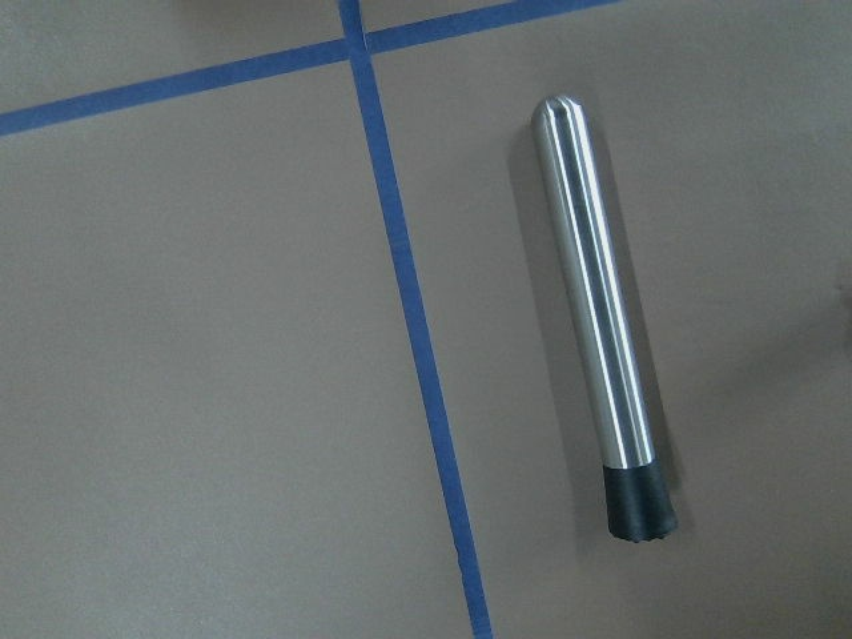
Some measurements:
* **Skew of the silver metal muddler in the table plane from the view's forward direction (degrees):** 8
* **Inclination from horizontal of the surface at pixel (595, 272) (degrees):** 2
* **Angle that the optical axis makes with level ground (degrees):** 84
